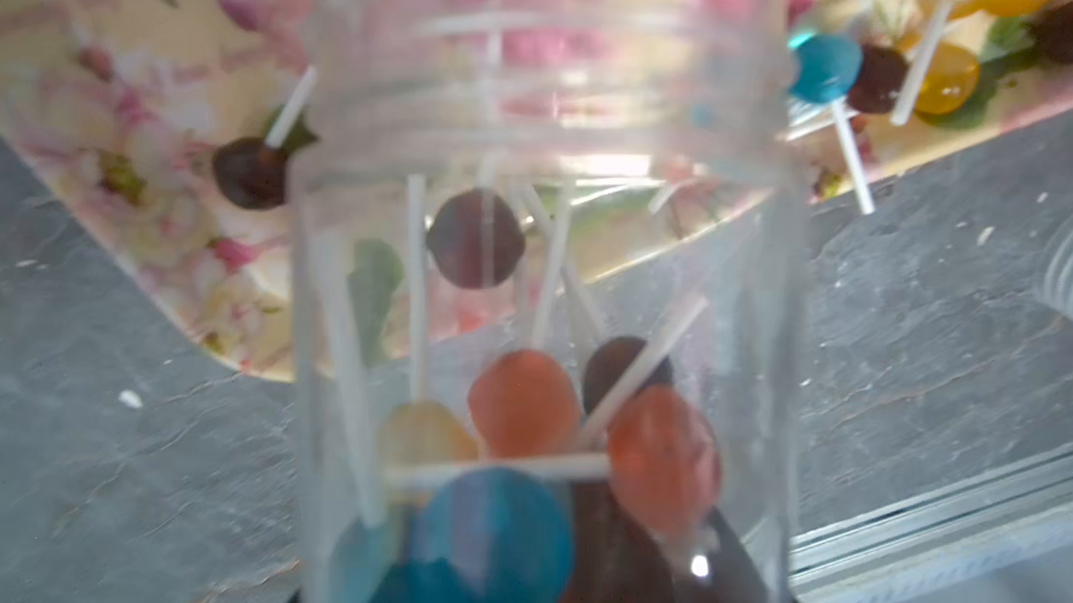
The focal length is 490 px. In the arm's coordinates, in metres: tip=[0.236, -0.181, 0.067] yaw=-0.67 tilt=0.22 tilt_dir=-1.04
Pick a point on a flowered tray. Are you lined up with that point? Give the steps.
Flowered tray: at (117, 47)
Where the gripper would land: (500, 336)
Error right in the image ~ -0.064 m
Error up in the image ~ 0.077 m
Image right, in the arm's axes = (cos(yaw), sin(yaw)) = (cos(-0.67), sin(-0.67)) = (0.784, -0.621)
Image up, in the arm's axes = (-sin(yaw), cos(yaw)) = (0.621, 0.784)
Move = error right * image right + error up * image up = -0.064 * (0.784, -0.621) + 0.077 * (0.621, 0.784) = (-0.002, 0.100) m
Target = tip + move = (0.236, -0.181) + (-0.002, 0.100) = (0.234, -0.081) m
Length of the move = sqrt((-0.002)**2 + 0.100**2) = 0.100 m
Lined up (within 0.02 m)? 0.100 >= 0.02, so no
